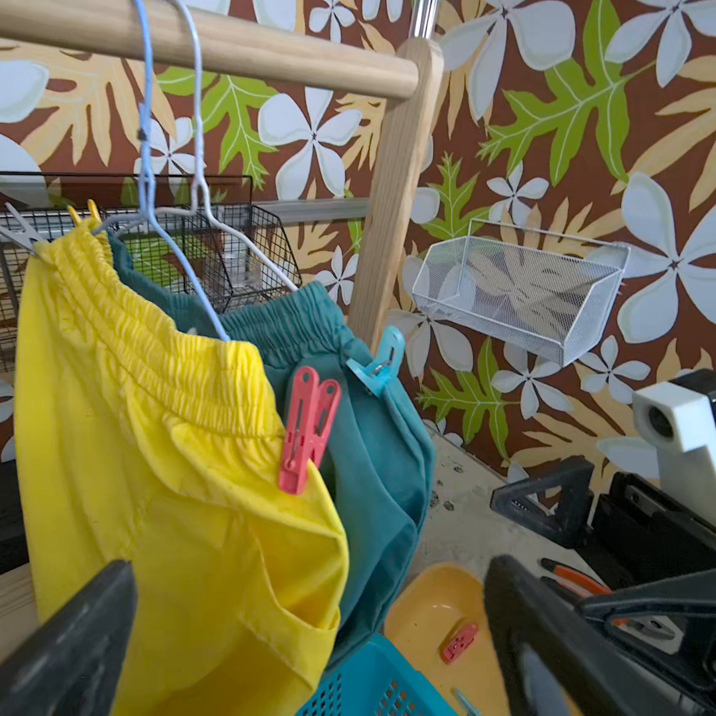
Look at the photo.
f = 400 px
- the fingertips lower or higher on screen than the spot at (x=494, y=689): higher
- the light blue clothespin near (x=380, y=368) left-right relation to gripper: right
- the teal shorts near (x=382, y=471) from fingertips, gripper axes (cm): right 4; down 7; forward 11
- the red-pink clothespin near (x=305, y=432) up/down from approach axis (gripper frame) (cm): down 3
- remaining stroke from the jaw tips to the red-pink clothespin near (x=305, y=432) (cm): 9
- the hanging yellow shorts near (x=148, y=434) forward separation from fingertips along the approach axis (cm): 14
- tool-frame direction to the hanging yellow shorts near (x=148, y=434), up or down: down
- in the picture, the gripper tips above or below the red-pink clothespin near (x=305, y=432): below
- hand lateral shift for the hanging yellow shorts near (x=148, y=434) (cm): left 10
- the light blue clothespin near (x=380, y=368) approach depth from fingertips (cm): 12
